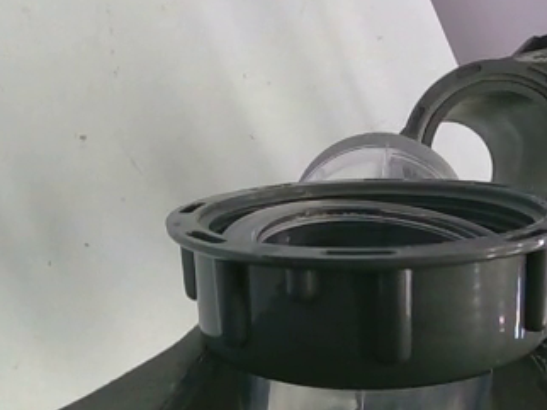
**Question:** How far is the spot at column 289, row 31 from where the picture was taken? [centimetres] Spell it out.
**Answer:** sixty-two centimetres

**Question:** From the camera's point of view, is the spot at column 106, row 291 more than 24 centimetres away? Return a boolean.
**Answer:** true

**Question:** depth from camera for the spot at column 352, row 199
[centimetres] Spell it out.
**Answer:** fifteen centimetres

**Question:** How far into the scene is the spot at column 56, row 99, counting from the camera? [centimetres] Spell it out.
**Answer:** forty-five centimetres

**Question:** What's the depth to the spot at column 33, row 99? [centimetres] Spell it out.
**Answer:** forty-four centimetres

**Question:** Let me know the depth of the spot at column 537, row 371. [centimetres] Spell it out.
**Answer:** ten centimetres

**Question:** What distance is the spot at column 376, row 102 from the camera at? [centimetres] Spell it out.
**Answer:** sixty-eight centimetres

